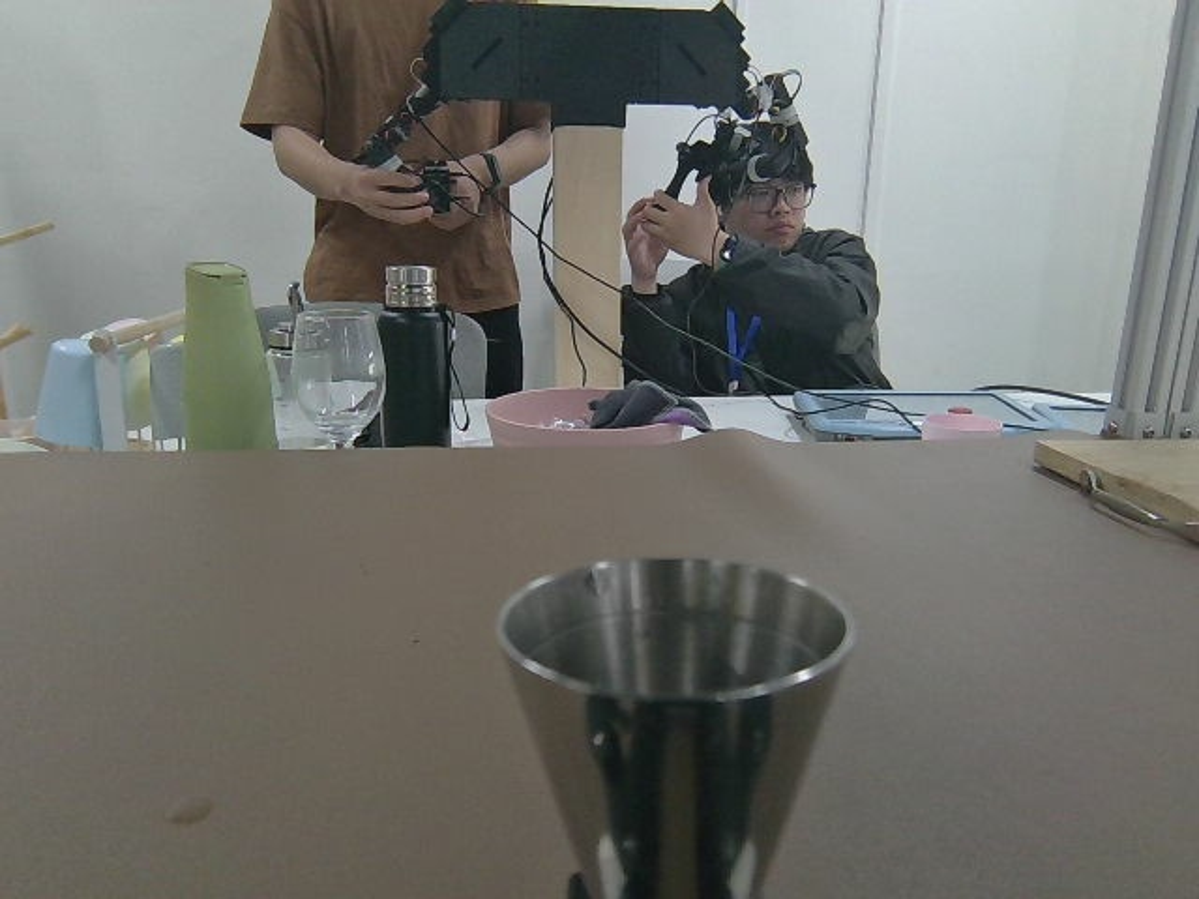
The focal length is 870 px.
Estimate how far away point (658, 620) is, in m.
0.140
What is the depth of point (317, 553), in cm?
46.0
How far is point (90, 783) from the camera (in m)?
0.273
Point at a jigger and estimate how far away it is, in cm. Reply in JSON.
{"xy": [671, 678], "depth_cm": 14.0}
